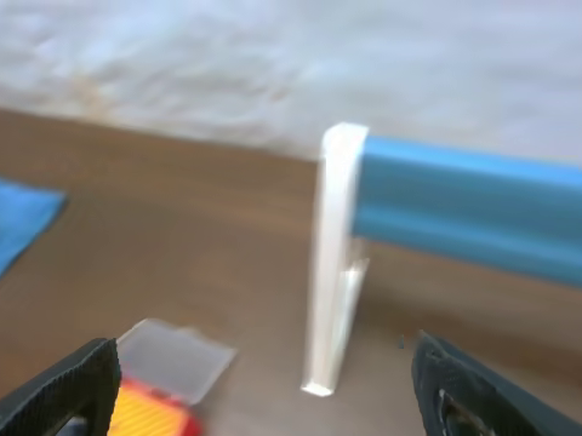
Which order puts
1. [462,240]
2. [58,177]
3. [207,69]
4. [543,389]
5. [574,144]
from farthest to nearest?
[58,177] → [207,69] → [574,144] → [543,389] → [462,240]

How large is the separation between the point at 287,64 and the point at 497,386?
0.515 m

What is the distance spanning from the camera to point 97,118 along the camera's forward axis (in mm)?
734

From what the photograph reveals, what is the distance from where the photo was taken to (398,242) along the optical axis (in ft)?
0.885

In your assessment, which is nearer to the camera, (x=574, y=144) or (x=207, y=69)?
(x=574, y=144)

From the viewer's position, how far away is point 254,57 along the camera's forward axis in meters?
0.538

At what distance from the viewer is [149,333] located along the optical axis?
0.454 m

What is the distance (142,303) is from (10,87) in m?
0.584

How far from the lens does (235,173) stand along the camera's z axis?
2.046 feet

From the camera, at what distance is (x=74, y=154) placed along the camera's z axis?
0.691 metres

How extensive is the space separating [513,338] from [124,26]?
64.5 centimetres

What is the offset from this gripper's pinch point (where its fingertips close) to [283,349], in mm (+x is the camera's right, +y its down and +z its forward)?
(-3, 116, 345)

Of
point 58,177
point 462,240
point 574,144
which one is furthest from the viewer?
point 58,177

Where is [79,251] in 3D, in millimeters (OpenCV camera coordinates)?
(-305, 48, 551)

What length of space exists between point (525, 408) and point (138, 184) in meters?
0.635

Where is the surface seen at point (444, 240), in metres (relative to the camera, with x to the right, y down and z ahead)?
(0.096, 0.014, 0.256)

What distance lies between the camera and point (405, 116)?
536 mm

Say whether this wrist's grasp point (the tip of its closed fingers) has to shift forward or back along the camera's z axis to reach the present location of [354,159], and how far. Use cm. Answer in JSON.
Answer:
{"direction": "forward", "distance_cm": 14.3}

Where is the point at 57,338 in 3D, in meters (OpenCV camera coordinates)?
(-0.288, 0.149, 0.469)

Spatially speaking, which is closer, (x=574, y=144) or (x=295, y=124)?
(x=574, y=144)

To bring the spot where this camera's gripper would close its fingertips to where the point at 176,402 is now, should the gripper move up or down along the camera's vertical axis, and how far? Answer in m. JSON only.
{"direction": "down", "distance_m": 0.140}

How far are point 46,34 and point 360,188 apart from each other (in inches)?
25.23

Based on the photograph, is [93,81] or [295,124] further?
[93,81]

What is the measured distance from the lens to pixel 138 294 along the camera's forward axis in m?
0.501

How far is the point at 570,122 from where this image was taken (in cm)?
47.5

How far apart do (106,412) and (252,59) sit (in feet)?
1.719

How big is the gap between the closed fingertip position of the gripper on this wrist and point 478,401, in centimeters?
4.7
